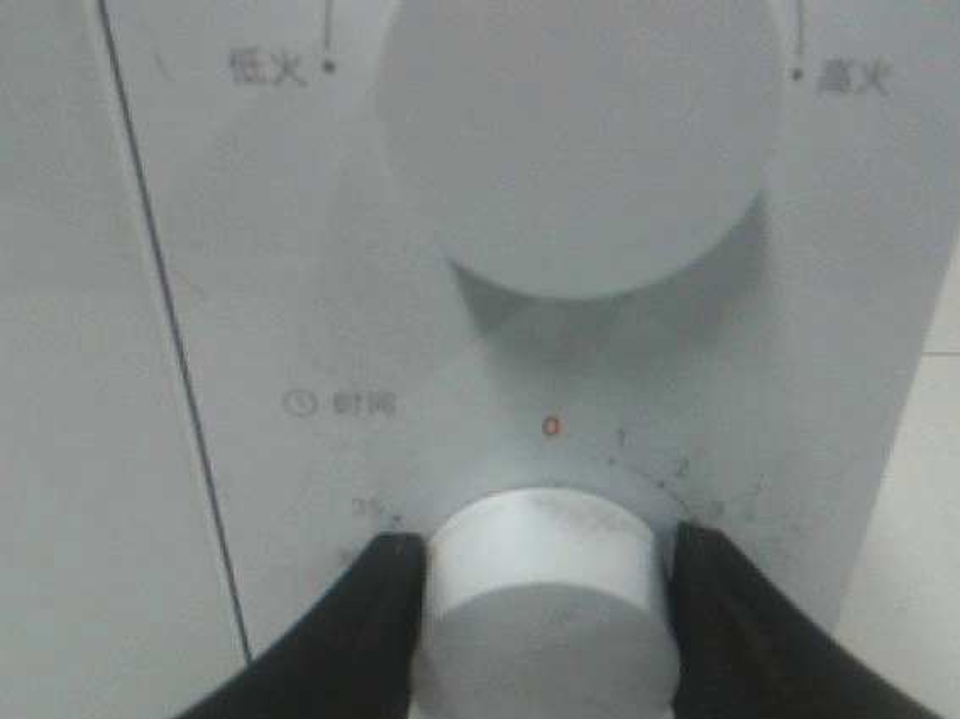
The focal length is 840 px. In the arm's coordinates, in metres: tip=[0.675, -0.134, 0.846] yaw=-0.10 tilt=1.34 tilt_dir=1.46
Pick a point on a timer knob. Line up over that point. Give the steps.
Timer knob: at (547, 658)
Where the gripper would land: (543, 593)
Error right in the picture: about 0.000 m
Error up in the picture: about -0.012 m
Picture right, in the arm's axes = (cos(yaw), sin(yaw)) = (cos(-0.10), sin(-0.10)) = (0.995, -0.100)
Picture up, in the arm's axes = (-sin(yaw), cos(yaw)) = (0.100, 0.995)
Move = error right * picture right + error up * picture up = 0.000 * (0.995, -0.100) + (-0.012) * (0.100, 0.995) = (-0.001, -0.012) m
Goal = tip + move = (0.675, -0.134) + (-0.001, -0.012) = (0.674, -0.146) m
Distance to move = sqrt((-0.001)^2 + (-0.012)^2) = 0.012 m
Lined up to begin with (within 0.02 m)? 0.012 < 0.02, so yes
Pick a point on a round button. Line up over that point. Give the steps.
Round button: at (578, 144)
Where the gripper would land: (543, 593)
Error right in the picture: about -0.001 m
Error up in the picture: about -0.009 m (as if seen from straight overhead; perspective puts the point's pixel above the landing spot)
Picture right, in the arm's axes = (cos(yaw), sin(yaw)) = (cos(-0.10), sin(-0.10)) = (0.995, -0.100)
Picture up, in the arm's axes = (-sin(yaw), cos(yaw)) = (0.100, 0.995)
Move = error right * picture right + error up * picture up = -0.001 * (0.995, -0.100) + (-0.009) * (0.100, 0.995) = (-0.002, -0.009) m
Goal = tip + move = (0.675, -0.134) + (-0.002, -0.009) = (0.673, -0.143) m
Distance to move = sqrt((-0.002)^2 + (-0.009)^2) = 0.009 m
Lined up to begin with (within 0.02 m)? 0.009 < 0.02, so yes
